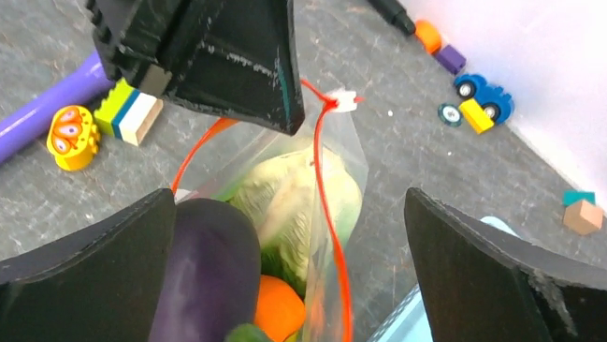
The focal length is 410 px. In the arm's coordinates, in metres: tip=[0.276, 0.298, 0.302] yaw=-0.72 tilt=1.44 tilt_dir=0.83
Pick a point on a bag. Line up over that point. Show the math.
Bag: pixel (272, 161)
Going straight down, the gripper lands at: (228, 321)
Offset right in the image ≈ 0.010 m
Offset up in the image ≈ 0.077 m
Image right, in the arm's axes = (cos(yaw), sin(yaw)) = (cos(-0.72), sin(-0.72)) = (0.752, -0.659)
Image up, in the arm's axes = (-sin(yaw), cos(yaw)) = (0.659, 0.752)
Move = offset right · image right + offset up · image up = 0.010 · (0.752, -0.659) + 0.077 · (0.659, 0.752) = (0.058, 0.051) m
Target = tip + move = (0.276, 0.298) + (0.058, 0.051) = (0.334, 0.349) m
Distance to move = √(0.058² + 0.051²) = 0.077 m
Lined up before the move (within 0.02 m)? 0.077 ≥ 0.02, so no
